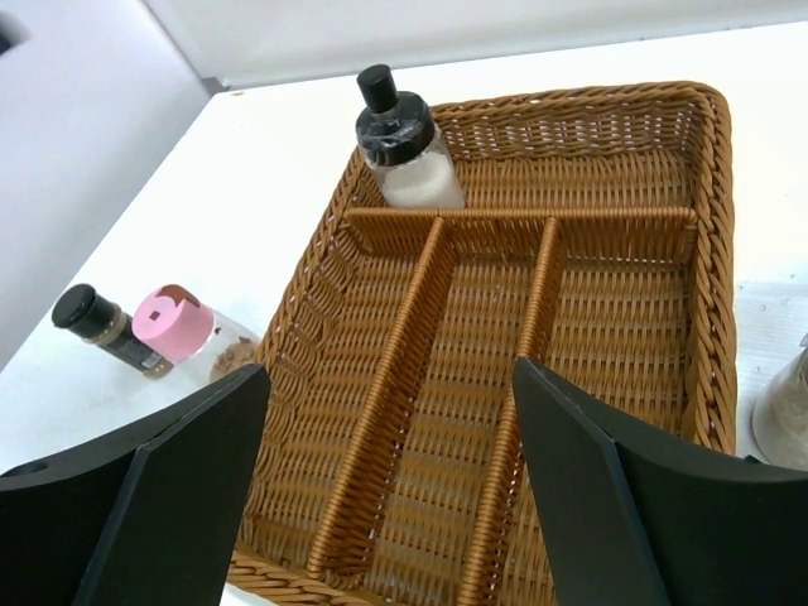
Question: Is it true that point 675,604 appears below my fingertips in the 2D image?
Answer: yes

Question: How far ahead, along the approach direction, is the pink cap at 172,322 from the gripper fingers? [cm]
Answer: 13.4 cm

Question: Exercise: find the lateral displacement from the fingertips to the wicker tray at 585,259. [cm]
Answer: 13.7 cm to the right

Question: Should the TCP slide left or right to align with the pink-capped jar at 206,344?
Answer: left

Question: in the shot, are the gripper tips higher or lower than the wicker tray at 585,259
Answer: lower

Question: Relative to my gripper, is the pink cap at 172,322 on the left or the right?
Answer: left

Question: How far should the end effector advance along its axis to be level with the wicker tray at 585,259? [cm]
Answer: 17.7 cm

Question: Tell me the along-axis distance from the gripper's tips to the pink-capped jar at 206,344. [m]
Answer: 0.135 m

